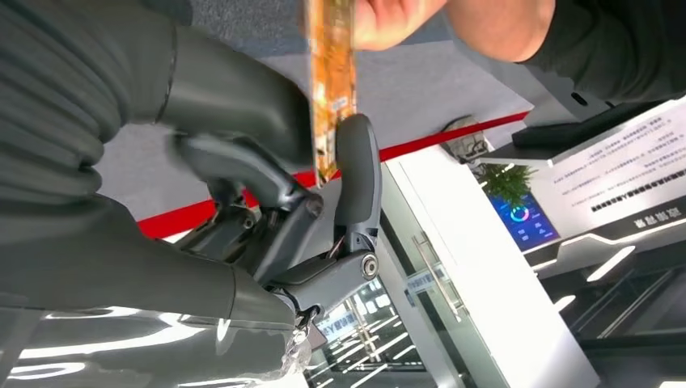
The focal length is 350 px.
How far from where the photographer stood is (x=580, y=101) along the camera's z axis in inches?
34.74

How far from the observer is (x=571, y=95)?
2.927ft
